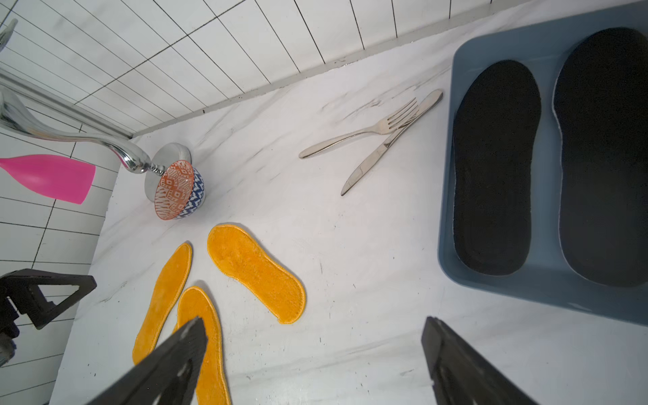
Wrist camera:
Does the black insole near 498,113 lie within pixel columns 0 to width / 2?
Answer: no
If a box is put right beside the orange insole near 237,253 on its left-hand side in the picture, is it horizontally closer to the black insole near 498,113 than the orange insole near 237,253 is?
Answer: no
If the image gets a direction arrow showing which way the gripper must move to reach the orange insole near 237,253, does it point left or right?
Answer: left
If a sonar at the camera pinged, whose echo would come back first, the orange insole near 237,253 or the black insole near 498,113?
Answer: the black insole
